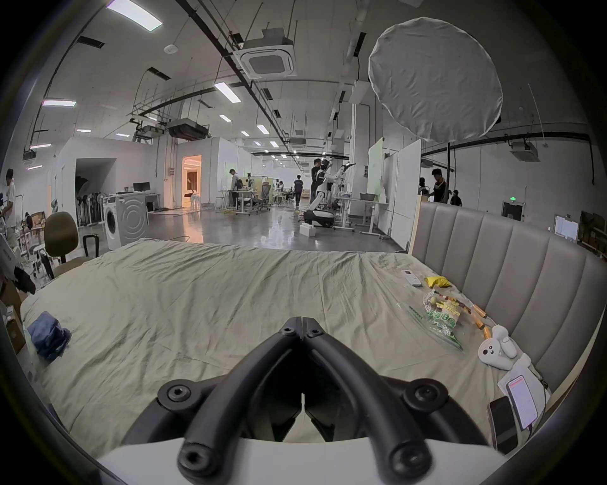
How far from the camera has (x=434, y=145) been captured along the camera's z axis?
20.031ft

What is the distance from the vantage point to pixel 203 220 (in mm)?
4365

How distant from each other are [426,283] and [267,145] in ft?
26.610

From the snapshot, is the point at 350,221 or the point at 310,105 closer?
the point at 350,221

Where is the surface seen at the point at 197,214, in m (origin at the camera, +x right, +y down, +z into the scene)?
(-3.489, -0.927, 5.189)

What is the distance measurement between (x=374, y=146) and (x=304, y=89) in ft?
13.081

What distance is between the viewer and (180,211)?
552.4 centimetres

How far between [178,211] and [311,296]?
687.1cm

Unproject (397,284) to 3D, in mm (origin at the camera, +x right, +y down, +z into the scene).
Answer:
(378, 171, 652)

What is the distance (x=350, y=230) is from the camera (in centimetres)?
397.4

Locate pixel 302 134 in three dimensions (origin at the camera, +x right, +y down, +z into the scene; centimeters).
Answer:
(-6.2, -486.1, 710.8)

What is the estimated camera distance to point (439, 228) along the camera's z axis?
2.391 feet

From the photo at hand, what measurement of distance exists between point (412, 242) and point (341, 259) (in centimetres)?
50.8

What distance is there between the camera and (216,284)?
1.938ft

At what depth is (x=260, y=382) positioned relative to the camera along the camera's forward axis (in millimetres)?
53

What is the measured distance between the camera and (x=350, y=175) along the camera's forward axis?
5.607m

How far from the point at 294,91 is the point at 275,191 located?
162.18 inches

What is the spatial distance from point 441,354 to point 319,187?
12.815ft

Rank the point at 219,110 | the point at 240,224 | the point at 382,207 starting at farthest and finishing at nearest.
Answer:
1. the point at 219,110
2. the point at 240,224
3. the point at 382,207

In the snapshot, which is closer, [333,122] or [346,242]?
[346,242]

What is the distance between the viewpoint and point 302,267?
0.792 m

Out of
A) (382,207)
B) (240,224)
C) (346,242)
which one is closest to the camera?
(346,242)

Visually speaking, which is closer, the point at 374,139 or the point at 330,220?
the point at 330,220
